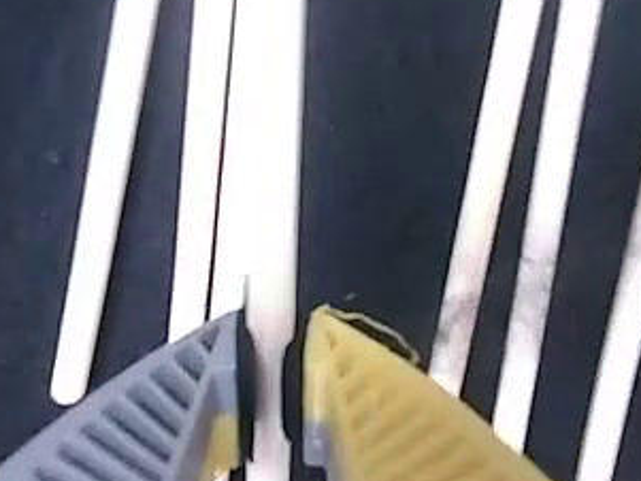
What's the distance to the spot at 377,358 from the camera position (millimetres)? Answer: 128 millimetres.
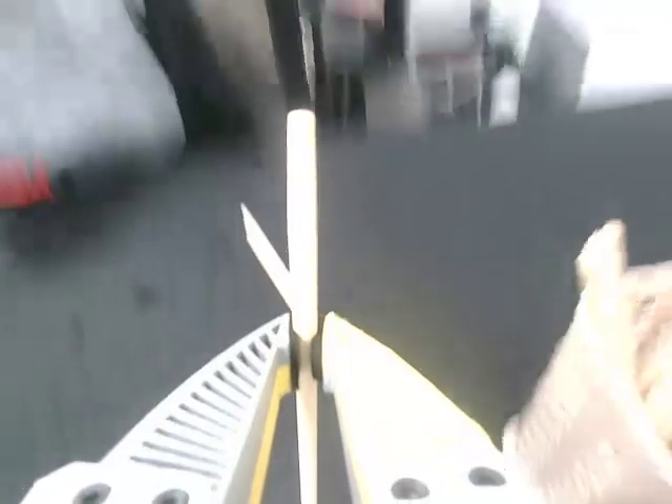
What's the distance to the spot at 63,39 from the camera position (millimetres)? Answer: 416 millimetres.
